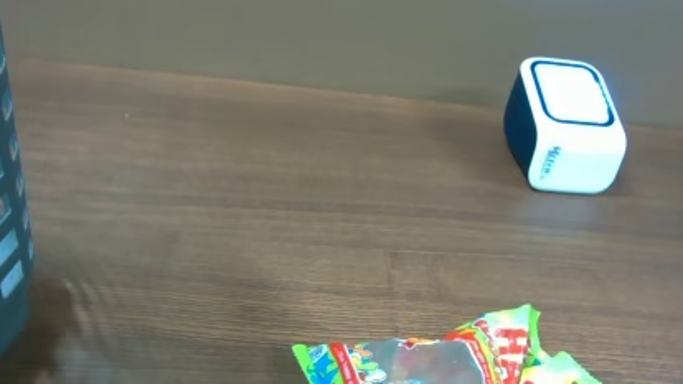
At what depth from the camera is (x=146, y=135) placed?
506 millimetres

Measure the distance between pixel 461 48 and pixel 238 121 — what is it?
0.263 meters

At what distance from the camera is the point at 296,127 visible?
554 millimetres

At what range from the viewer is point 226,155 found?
1.625 feet

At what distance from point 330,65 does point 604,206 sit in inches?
12.83

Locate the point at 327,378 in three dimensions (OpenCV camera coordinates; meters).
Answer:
(-0.008, 0.102, 0.286)

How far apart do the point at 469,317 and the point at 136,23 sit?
0.468m

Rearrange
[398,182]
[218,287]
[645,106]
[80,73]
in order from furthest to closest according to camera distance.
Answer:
[645,106], [80,73], [398,182], [218,287]

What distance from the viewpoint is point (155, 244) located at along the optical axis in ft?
1.278

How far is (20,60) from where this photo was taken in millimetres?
597

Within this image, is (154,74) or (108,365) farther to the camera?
(154,74)

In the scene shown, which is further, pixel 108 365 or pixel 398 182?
pixel 398 182

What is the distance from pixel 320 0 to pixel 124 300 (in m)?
0.382

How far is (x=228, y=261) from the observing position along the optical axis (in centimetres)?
38.5

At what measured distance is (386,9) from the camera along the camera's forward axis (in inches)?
23.17

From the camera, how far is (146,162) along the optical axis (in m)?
0.472

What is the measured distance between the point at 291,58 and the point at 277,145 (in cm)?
14.3

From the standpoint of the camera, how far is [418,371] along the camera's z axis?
28.2 centimetres

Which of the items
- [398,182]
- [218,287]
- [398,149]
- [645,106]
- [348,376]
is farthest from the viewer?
[645,106]

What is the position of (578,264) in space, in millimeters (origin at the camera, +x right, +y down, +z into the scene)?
(192, 59, 434)

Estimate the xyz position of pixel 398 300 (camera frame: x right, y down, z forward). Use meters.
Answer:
(0.040, 0.077, 0.376)

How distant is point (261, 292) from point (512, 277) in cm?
19.3

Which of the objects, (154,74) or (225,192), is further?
(154,74)
